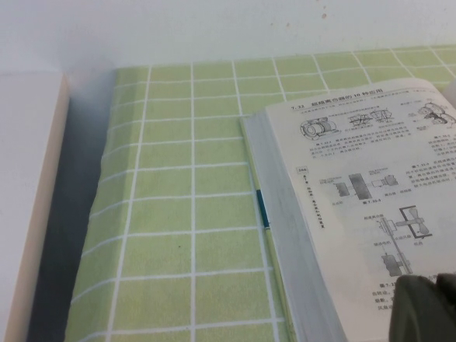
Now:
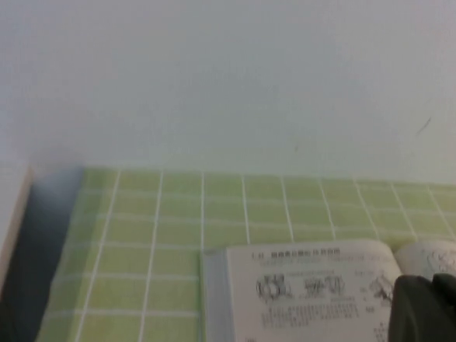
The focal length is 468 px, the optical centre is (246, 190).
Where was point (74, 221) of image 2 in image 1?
[114, 109]
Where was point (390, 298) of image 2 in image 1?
[442, 117]
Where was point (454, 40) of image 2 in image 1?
out of view
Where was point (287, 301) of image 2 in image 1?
[333, 135]
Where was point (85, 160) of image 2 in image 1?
[115, 60]
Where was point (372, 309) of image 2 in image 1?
[424, 127]
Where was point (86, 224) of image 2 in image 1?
[125, 110]
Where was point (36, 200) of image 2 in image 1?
[76, 114]
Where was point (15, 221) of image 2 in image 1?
[58, 121]
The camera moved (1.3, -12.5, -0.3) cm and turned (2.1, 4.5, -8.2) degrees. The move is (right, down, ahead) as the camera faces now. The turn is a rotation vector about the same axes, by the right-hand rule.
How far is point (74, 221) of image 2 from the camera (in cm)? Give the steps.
Match in image 1: (114, 109)
Lens distortion: small
Corrected for the turn = (114, 109) rotated by (-2.1, -4.5, 8.2) degrees = (87, 104)
Disparity in y = 104 − 221 = -117 px
Pixels from centre = 104 − 190 = -86 px
Depth = (focal length × move down − pixels from centre × move ahead) / disparity = (468 × (-12.5) − (-86) × (-0.3)) / (-117) = (-5850 − 25.8) / (-117) = -5875.8 / (-117) = 50.2 cm
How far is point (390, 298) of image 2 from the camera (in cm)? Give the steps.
Match in image 1: (442, 117)
Lens distortion: small
Corrected for the turn = (442, 117) rotated by (-2.1, -4.5, 8.2) degrees = (406, 161)
Disparity in y = 161 − 298 = -137 px
Pixels from centre = 161 − 190 = -29 px
Depth = (focal length × move down − pixels from centre × move ahead) / disparity = (468 × (-12.5) − (-29) × (-0.3)) / (-137) = (-5850 − 8.7) / (-137) = -5858.7 / (-137) = 42.8 cm
